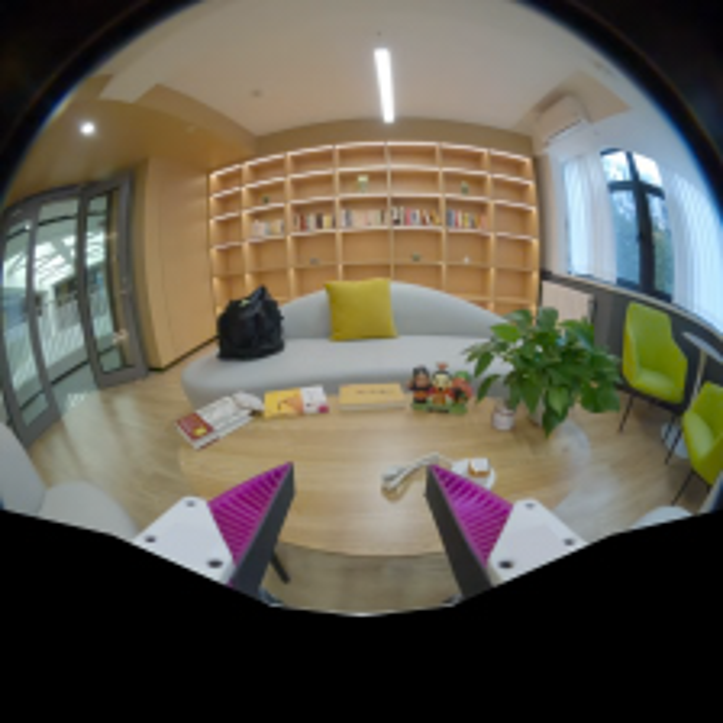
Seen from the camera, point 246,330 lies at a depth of 133 centimetres.
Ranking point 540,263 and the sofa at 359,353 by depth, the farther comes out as point 540,263.
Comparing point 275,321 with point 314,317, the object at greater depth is point 314,317.
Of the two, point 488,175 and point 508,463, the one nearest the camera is point 508,463.
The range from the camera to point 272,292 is 320 centimetres.
